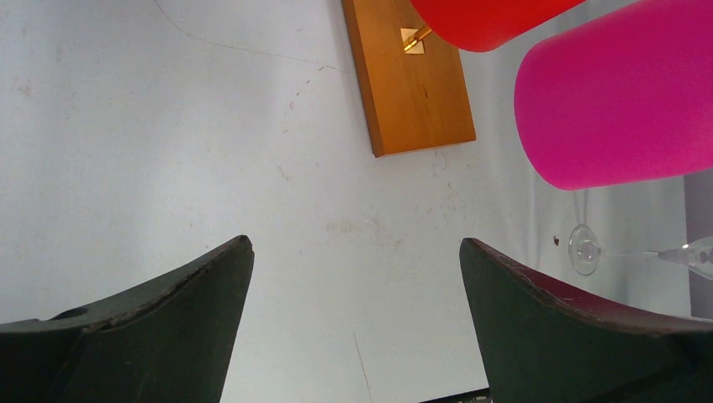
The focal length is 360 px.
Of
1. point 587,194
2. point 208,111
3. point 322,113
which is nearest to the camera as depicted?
point 208,111

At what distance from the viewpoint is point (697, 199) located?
2.308 ft

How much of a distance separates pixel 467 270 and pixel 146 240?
219 mm

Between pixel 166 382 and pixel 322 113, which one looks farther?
pixel 322 113

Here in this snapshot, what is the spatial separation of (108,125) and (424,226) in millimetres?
277

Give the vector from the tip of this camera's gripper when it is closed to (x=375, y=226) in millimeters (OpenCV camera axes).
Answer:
(18, 5, 189)

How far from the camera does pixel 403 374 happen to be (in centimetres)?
34.2

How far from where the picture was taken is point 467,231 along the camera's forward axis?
0.394m

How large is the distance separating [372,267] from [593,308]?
0.264 metres

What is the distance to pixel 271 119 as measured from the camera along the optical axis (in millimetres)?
297

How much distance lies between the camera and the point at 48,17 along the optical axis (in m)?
0.231

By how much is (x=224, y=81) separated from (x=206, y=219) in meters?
0.109

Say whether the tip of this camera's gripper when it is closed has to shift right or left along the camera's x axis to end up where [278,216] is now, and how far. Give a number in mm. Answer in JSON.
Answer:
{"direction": "left", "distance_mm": 63}

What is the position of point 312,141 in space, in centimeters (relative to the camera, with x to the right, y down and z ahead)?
(-4.1, -5.3, 31.3)

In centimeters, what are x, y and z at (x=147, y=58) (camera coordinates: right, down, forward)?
(-15.2, -10.3, 25.7)

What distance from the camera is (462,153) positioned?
0.398 m

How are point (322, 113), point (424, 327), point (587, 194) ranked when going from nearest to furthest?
1. point (322, 113)
2. point (424, 327)
3. point (587, 194)

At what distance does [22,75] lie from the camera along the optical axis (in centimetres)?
22.3

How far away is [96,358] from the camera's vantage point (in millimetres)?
62

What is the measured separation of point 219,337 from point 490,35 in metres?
0.158

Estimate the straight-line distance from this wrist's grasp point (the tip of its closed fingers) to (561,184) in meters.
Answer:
0.115

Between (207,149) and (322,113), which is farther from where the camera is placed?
(322,113)

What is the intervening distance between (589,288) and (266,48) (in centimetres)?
51.0

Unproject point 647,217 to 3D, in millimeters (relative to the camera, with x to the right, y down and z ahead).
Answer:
(477, 26, 591)

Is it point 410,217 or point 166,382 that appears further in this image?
point 410,217

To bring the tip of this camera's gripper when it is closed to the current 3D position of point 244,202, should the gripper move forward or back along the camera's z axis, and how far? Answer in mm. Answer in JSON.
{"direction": "forward", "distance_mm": 133}

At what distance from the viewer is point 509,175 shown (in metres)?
0.434
